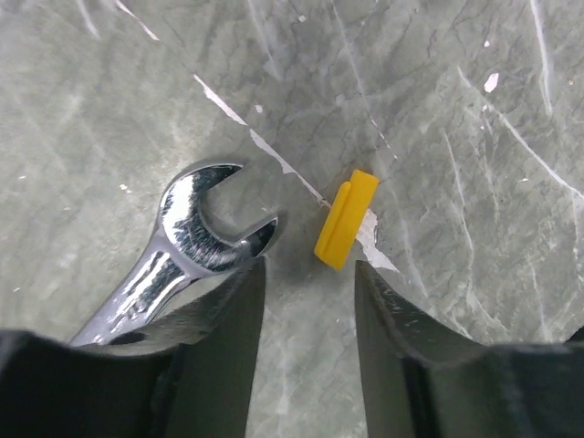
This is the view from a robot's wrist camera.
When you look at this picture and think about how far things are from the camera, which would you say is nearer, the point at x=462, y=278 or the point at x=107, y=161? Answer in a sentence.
The point at x=107, y=161 sits closer.
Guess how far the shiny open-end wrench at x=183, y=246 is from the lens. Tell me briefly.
6.2 inches from the camera.
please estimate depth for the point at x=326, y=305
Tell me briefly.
6.9 inches or so.
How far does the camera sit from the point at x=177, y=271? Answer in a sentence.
The camera is 6.3 inches from the point at x=177, y=271.
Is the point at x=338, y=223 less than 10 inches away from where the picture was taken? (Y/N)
Y
